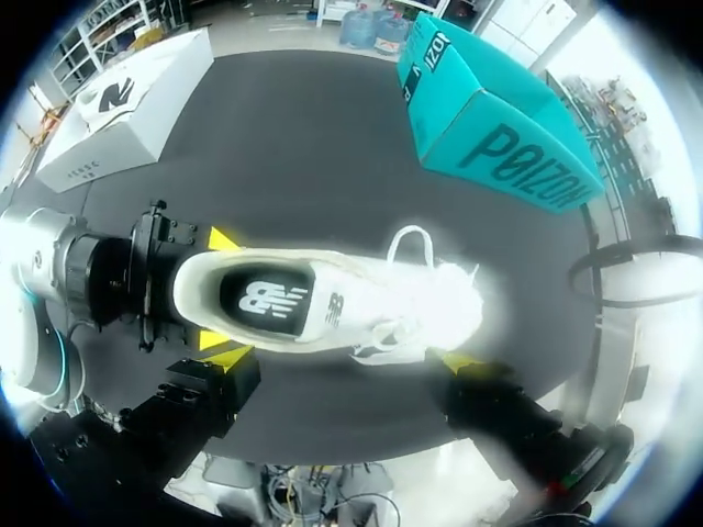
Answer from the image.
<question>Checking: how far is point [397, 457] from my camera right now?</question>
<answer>8.7 inches</answer>
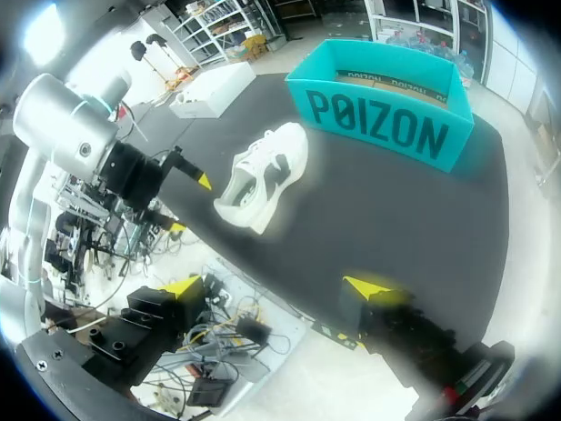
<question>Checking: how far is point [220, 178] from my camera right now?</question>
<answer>20.9 inches</answer>
